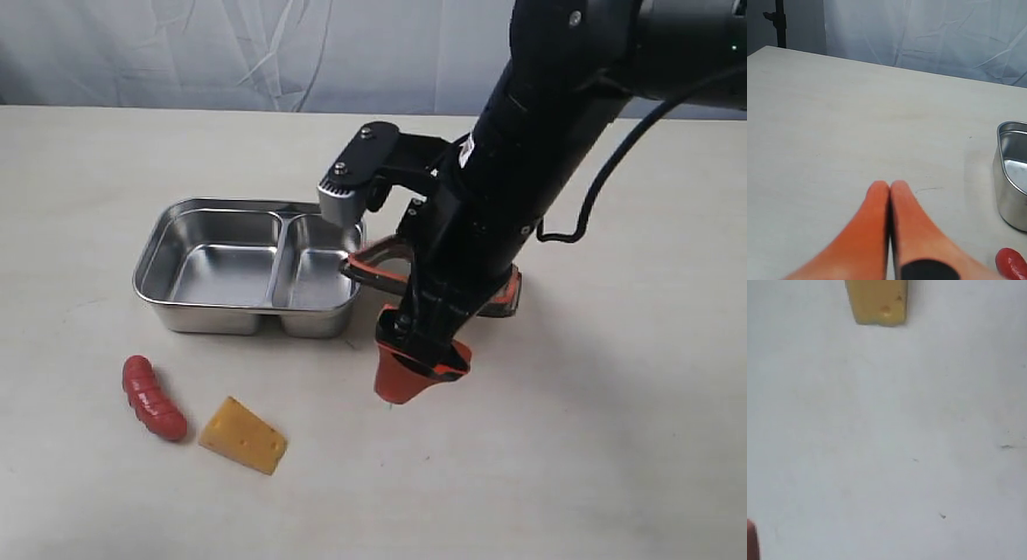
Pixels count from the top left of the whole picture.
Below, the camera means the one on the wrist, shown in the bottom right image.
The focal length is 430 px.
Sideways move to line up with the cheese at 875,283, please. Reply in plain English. That's 1.3 in to the left.
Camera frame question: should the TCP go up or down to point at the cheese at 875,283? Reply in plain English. Up, in the image.
